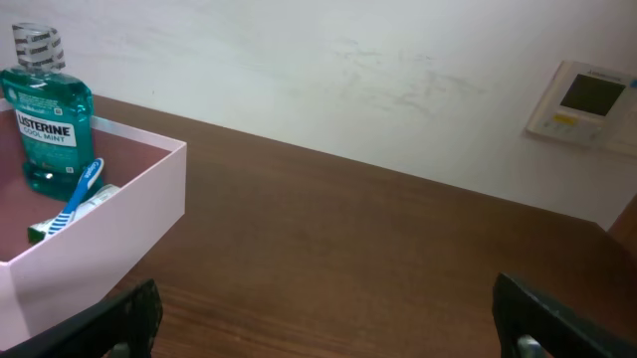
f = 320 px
Question: How big is the sideways gap from the hand to the teal bottle @ column 50, row 97, and which way?
[a] right: 247 millimeters
[b] left: 247 millimeters
Answer: [b]

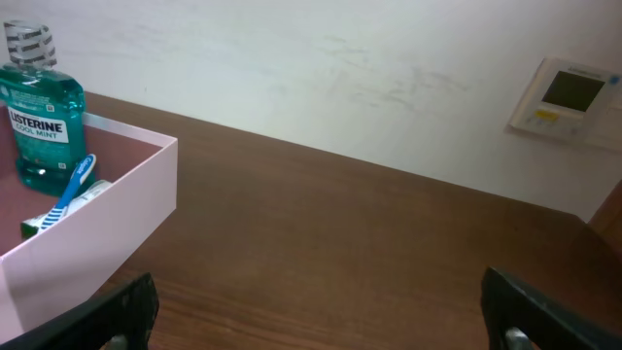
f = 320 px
Question: How big is the sideways gap from the hand to the teal bottle @ column 42, row 93, and which way?
[a] right: 250 millimeters
[b] left: 250 millimeters
Answer: [b]

